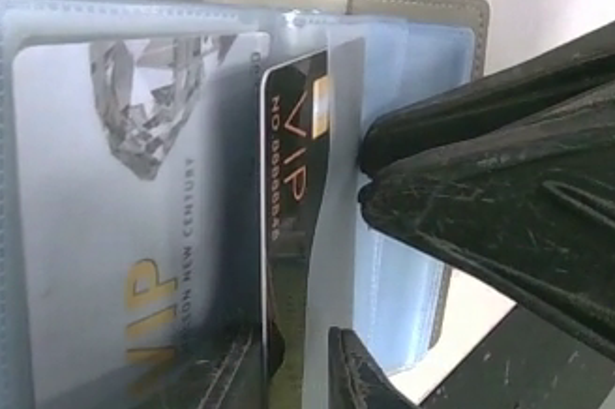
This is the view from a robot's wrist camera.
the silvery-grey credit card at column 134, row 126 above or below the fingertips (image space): Above
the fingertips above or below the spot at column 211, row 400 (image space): Above
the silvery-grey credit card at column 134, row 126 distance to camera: 11.6 cm
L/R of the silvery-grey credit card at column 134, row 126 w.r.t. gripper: Left
